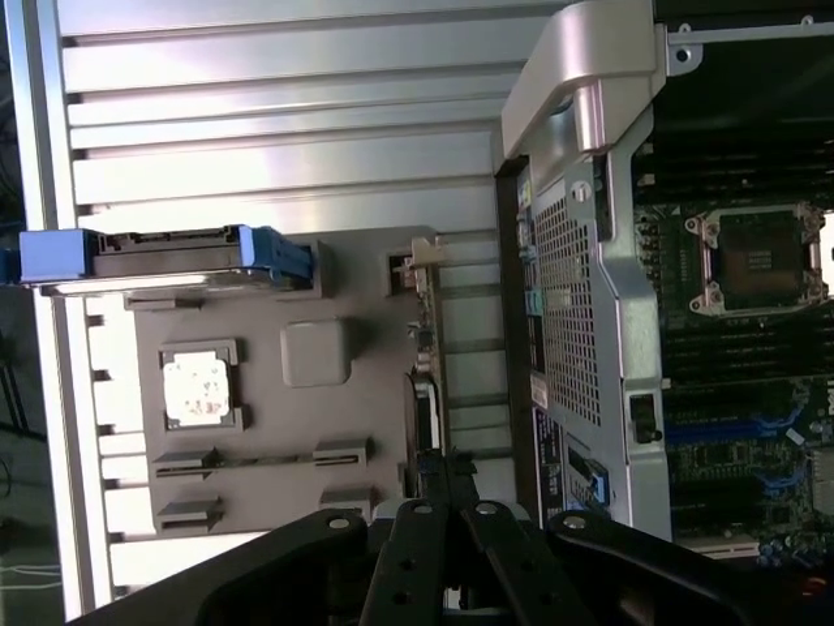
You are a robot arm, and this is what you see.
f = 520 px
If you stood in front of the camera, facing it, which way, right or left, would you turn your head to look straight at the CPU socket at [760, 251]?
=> left
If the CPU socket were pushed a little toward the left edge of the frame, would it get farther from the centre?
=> no
